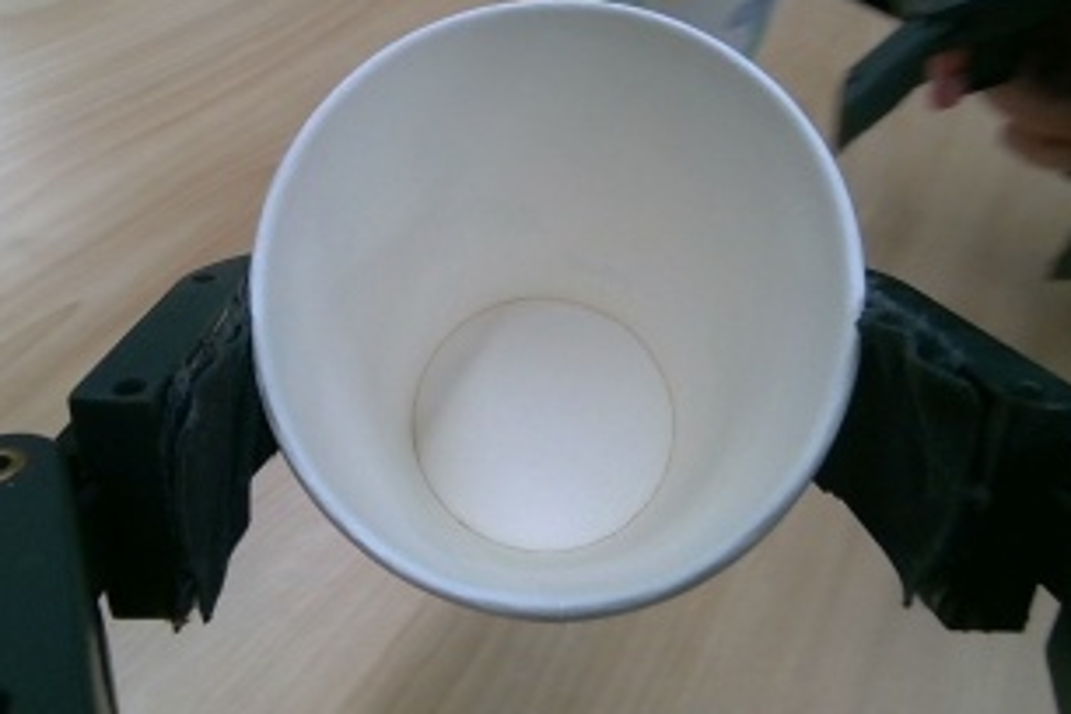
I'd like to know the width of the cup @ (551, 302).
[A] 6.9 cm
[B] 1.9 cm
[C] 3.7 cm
[A]
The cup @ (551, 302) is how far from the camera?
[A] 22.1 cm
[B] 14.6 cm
[B]
